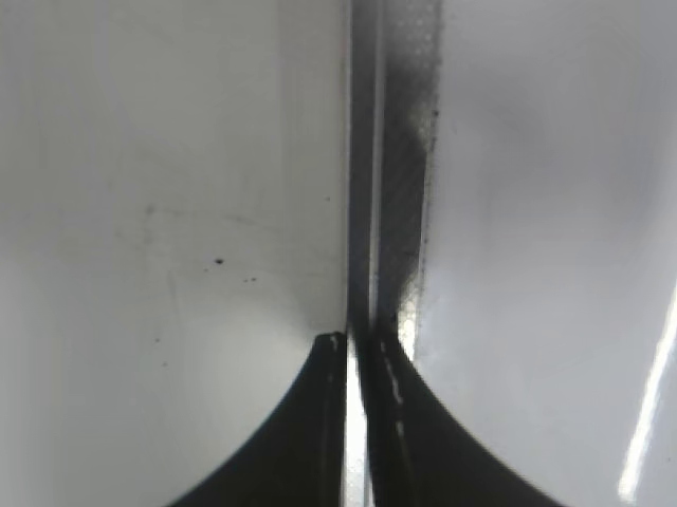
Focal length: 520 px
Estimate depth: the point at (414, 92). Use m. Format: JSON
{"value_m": 0.09}
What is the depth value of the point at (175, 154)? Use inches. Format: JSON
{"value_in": 4}
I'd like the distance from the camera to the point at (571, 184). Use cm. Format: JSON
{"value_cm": 10}
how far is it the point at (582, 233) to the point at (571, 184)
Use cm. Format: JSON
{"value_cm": 1}
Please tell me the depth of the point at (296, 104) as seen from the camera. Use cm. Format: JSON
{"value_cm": 10}
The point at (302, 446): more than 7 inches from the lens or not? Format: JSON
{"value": false}
